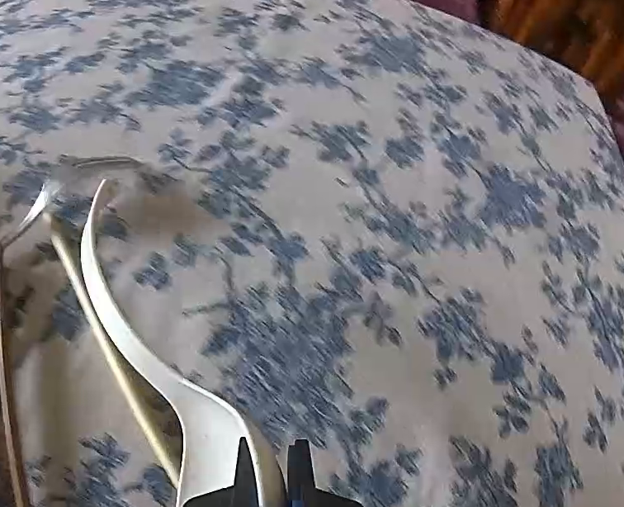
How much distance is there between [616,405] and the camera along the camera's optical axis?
0.230m

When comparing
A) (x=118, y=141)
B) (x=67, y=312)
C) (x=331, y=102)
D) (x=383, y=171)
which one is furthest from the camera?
(x=331, y=102)

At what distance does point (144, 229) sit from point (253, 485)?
0.168 m

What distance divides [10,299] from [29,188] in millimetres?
71

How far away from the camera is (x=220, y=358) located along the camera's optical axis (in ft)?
0.665

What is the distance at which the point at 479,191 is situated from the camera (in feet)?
1.015

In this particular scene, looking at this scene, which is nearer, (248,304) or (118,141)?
(248,304)

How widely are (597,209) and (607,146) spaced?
0.383 ft

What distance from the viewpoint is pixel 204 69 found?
1.097ft

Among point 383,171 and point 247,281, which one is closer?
point 247,281

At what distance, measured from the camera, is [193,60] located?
342mm

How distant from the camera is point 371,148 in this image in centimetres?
31.1

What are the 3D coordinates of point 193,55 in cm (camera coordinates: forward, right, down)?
(34.6, -8.3, -14.7)

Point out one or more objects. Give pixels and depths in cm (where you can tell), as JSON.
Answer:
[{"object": "white spoon", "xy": [144, 353]}, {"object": "cloth", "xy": [359, 187], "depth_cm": 28.5}, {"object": "chopsticks", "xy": [4, 402], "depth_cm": 16.9}]

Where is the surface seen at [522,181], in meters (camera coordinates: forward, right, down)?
(0.330, 0.146, -0.053)

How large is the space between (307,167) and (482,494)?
0.193m

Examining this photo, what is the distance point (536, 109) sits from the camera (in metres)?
0.408

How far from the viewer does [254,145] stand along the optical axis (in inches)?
11.44
